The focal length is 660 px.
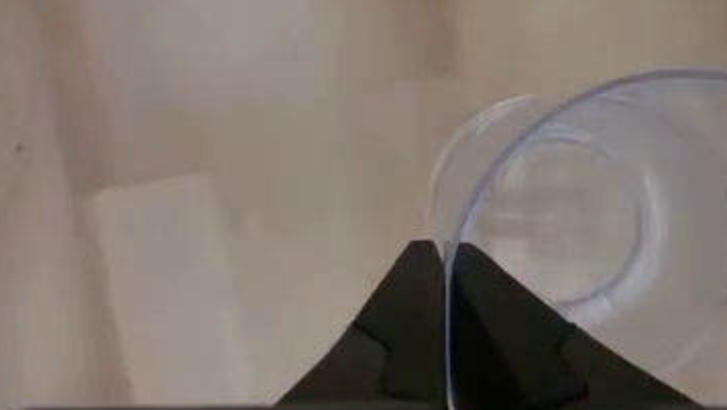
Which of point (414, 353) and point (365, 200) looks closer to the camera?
point (414, 353)

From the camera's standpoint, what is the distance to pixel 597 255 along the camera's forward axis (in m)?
0.24

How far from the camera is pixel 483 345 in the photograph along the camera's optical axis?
0.08 meters

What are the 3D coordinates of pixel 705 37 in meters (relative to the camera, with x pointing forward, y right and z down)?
(0.235, 0.127, -0.062)

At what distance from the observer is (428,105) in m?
0.23

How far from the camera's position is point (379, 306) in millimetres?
80

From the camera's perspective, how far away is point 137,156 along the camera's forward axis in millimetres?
225

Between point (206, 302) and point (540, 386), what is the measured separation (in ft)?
0.61

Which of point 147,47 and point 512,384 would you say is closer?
point 512,384

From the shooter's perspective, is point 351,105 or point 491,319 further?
point 351,105

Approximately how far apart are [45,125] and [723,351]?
261mm

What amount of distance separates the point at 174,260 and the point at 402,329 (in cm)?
17.1

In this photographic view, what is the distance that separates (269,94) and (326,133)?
0.02 metres

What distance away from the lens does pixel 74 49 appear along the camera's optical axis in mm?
218

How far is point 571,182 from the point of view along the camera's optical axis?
0.24 m

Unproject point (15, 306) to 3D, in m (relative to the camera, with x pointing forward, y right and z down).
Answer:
(0.229, -0.117, 0.034)

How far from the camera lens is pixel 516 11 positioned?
22.8cm

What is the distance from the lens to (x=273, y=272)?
0.23 metres

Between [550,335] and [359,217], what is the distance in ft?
0.54

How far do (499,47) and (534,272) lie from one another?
8.3cm

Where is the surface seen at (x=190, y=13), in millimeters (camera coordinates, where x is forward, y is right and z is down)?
(219, -58, -64)
